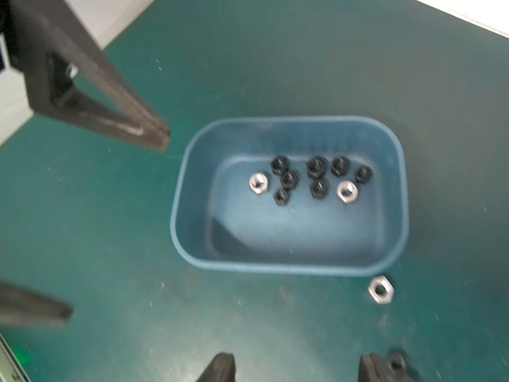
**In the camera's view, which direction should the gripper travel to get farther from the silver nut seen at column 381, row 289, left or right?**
left

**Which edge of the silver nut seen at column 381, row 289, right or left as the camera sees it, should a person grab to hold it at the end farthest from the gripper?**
right

